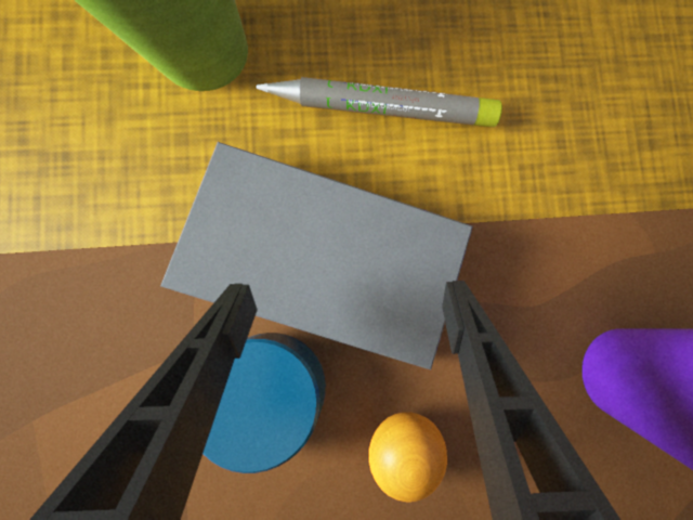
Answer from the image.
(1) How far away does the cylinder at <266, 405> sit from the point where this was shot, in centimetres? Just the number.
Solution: 15.8
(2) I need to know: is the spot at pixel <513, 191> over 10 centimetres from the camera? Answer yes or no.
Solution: yes
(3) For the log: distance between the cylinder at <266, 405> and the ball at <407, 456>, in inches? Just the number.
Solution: 2.6
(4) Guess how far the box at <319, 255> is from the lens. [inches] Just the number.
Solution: 6.3
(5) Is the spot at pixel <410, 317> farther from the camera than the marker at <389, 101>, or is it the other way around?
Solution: marker at <389, 101>
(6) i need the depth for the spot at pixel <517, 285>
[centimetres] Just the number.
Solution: 18.3
